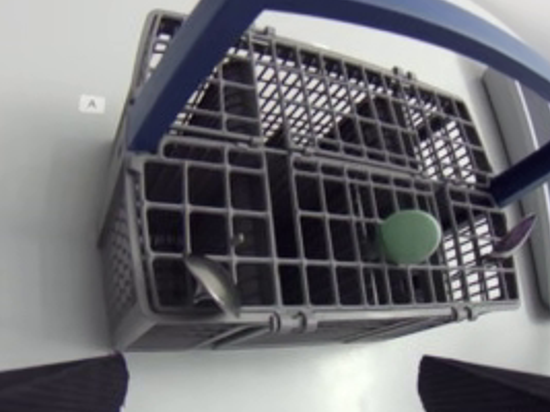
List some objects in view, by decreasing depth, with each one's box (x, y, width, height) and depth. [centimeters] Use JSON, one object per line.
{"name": "metal spoon", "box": [482, 214, 54, 46], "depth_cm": 23.2}
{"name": "green spoon", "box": [379, 210, 64, 56], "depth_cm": 19.2}
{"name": "metal spoon", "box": [183, 253, 58, 64], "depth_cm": 14.4}

